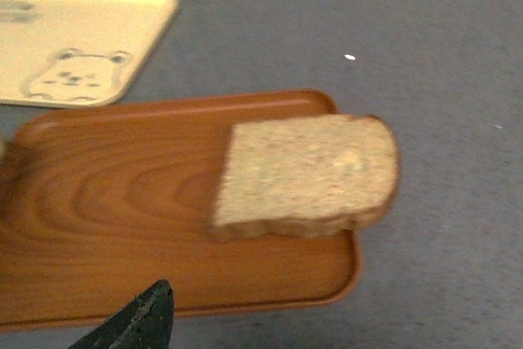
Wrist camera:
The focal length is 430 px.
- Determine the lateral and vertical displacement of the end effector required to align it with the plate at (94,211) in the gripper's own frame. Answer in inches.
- Left by 7.5 in and down by 4.5 in.
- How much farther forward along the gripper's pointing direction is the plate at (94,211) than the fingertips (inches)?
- 8.7 in.
